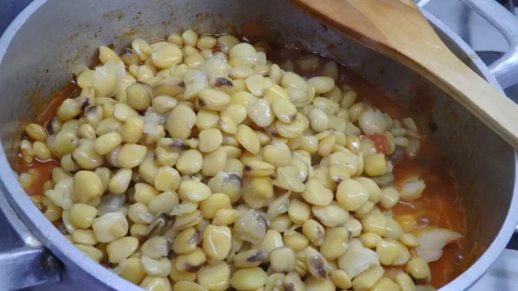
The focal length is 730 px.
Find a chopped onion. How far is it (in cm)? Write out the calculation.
Location: (434, 242)
Opposite edges: (416, 253), (454, 231)
Size in the image = sqrt((454 - 416)^2 + (253 - 231)^2) = 44 px
Real size ≈ 2.4 cm
Depth = focal length * real size / size in the image = 730 * 2.4 / 44 = 39.8 cm
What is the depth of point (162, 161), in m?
0.377
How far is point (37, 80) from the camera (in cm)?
40.8
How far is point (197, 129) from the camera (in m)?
0.395
